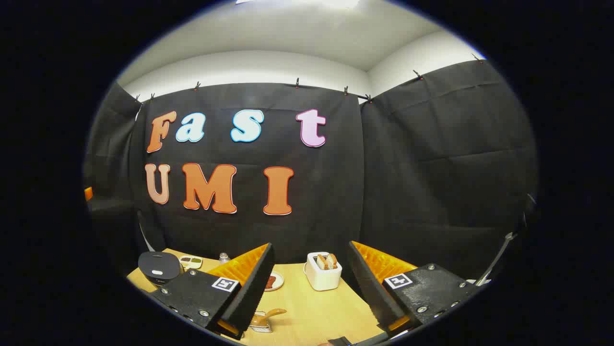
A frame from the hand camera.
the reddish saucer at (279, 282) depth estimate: 0.551 m
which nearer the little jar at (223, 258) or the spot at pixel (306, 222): the little jar at (223, 258)
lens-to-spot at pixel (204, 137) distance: 0.695 m
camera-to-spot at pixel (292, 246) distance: 0.803 m
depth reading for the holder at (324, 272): 0.494 m
